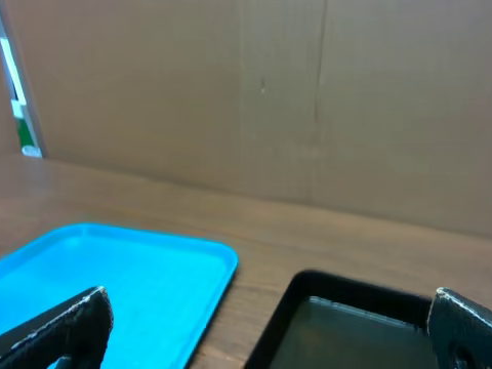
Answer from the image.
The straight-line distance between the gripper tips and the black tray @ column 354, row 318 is 31.1 centimetres.
